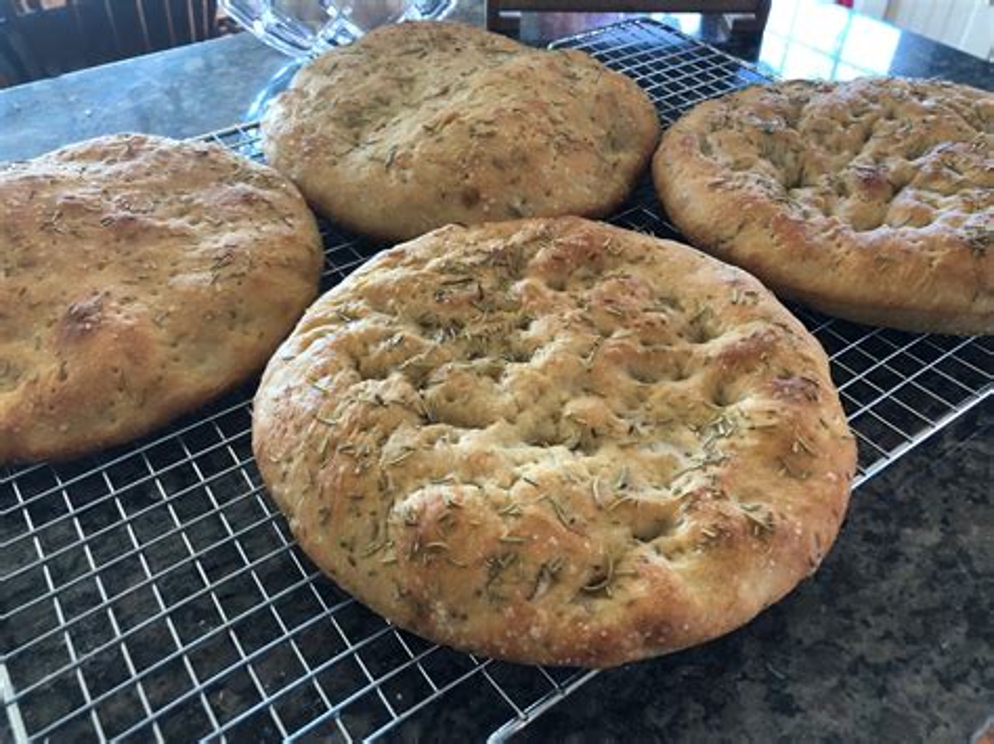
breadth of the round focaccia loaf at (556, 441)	225 mm
